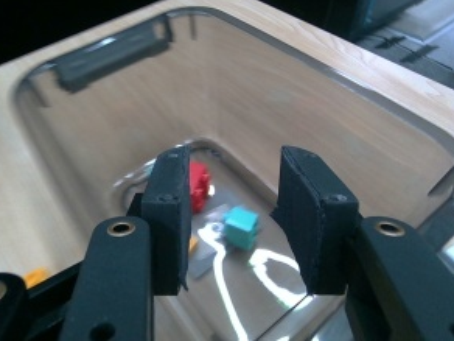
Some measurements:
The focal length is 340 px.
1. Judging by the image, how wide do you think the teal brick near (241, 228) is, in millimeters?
I'd estimate 23 millimeters.
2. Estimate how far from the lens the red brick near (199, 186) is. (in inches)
The red brick near (199, 186) sits about 10.9 inches away.
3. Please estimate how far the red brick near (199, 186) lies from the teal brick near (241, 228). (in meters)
Roughly 0.055 meters.
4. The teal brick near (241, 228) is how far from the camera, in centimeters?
It's 23.8 centimeters away.
